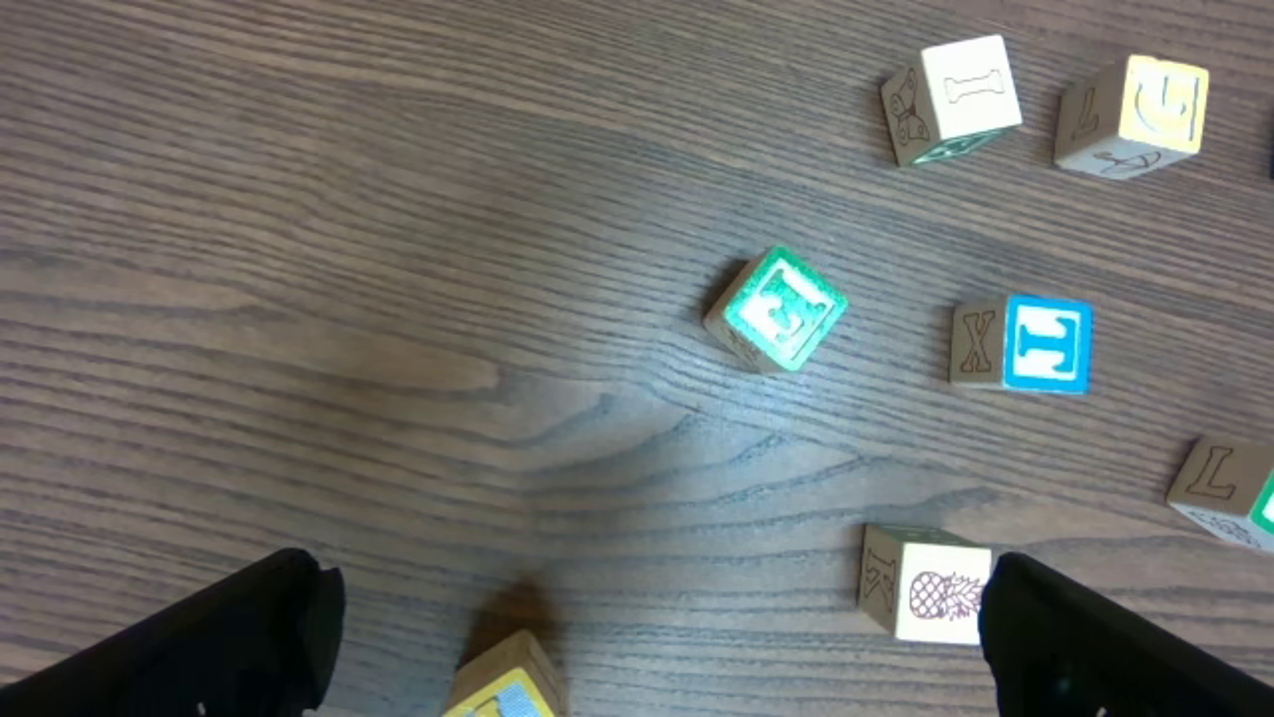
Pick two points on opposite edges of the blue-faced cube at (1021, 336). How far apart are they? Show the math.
Real size ~ 3.1 cm
Edge pixels: (1018, 390), (1025, 294)
Size in pixels = sqrt((1025 - 1018)**2 + (390 - 294)**2) = 96 px
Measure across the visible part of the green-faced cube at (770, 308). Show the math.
Real size ~ 3.3 cm
Edge pixels: (735, 279), (816, 346)
Size in pixels = sqrt((816 - 735)**2 + (346 - 279)**2) = 105 px
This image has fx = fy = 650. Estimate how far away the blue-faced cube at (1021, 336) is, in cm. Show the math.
Distance = focal length * real size / size in pixels = 650 * 3.1 / 96 = 21.0 cm
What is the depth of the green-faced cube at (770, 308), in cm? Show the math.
Distance = focal length * real size / size in pixels = 650 * 3.3 / 105 = 20.4 cm
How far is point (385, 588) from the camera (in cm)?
21.5
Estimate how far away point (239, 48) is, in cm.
21.8
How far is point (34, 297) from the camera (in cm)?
20.8
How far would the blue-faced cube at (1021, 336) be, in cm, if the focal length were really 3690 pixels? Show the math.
Distance = focal length * real size / size in pixels = 3690 * 3.1 / 96 = 119.2 cm
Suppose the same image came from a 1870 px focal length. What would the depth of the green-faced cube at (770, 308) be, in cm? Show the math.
Distance = focal length * real size / size in pixels = 1870 * 3.3 / 105 = 58.8 cm
